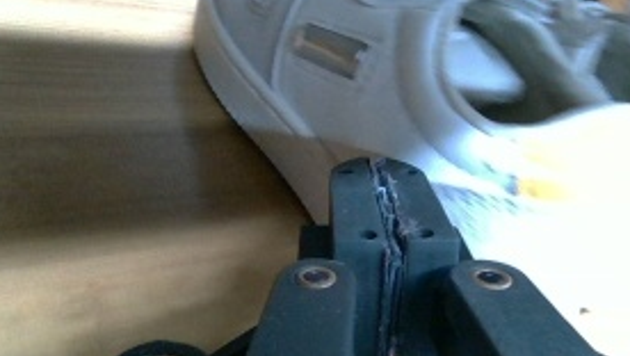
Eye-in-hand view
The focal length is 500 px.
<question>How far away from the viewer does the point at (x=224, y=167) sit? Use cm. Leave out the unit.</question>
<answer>14</answer>
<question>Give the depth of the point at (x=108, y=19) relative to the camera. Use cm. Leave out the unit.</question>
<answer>16</answer>
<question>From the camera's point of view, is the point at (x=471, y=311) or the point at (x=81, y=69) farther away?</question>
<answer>point at (x=81, y=69)</answer>
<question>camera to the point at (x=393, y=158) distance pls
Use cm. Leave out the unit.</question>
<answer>10</answer>
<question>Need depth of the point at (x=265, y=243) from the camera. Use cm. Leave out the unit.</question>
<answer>13</answer>
